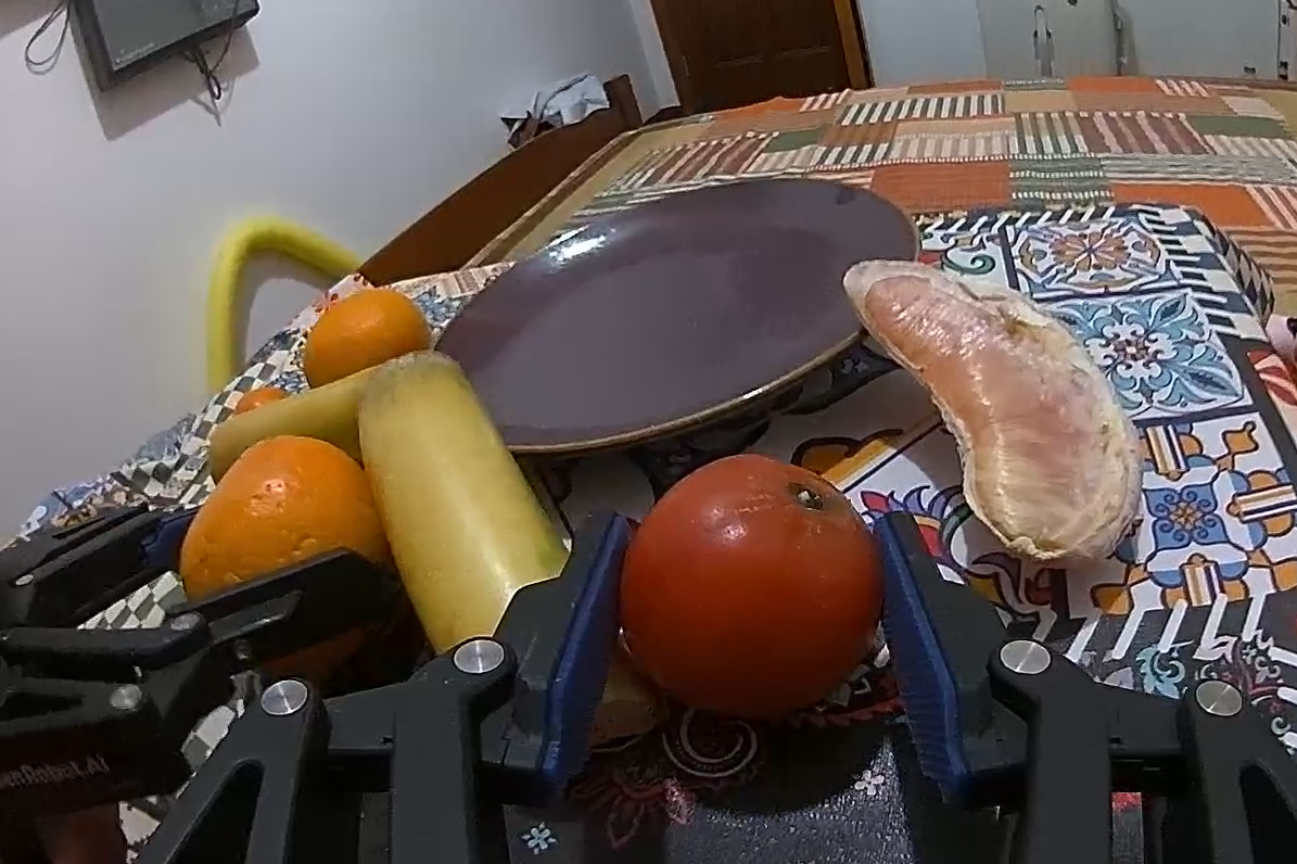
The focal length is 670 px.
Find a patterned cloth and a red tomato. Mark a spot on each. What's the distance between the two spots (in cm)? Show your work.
Patterned cloth: pixel (1212, 149), depth ≈ 71.9 cm
Red tomato: pixel (749, 580), depth ≈ 9.8 cm
Gap in the image plane ≈ 72.0 cm
Depth gap = 71.9 - 9.8 = 62.1 cm
Distance = sqrt(gap in the image plane^2 + depth gap^2) = sqrt(72.0^2 + 62.1^2) = 95.1 cm
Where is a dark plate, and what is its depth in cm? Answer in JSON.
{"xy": [664, 316], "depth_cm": 26.0}
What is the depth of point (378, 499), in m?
0.140
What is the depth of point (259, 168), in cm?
111.8
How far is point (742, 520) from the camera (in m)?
0.103
